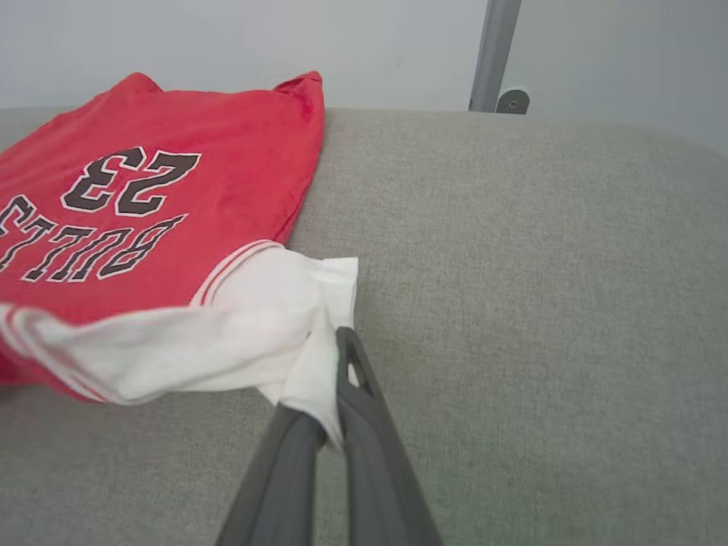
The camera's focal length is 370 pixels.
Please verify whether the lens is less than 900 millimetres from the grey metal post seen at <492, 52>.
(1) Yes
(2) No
(1)

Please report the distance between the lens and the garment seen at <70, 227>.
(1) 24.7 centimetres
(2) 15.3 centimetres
(1)

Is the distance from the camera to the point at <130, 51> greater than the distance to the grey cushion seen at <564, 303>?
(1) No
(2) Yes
(2)

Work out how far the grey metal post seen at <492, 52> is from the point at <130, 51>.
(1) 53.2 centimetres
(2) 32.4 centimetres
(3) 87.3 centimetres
(1)

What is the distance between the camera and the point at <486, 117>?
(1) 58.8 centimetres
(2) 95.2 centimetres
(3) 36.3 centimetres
(3)

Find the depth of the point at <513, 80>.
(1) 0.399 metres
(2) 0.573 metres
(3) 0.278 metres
(2)

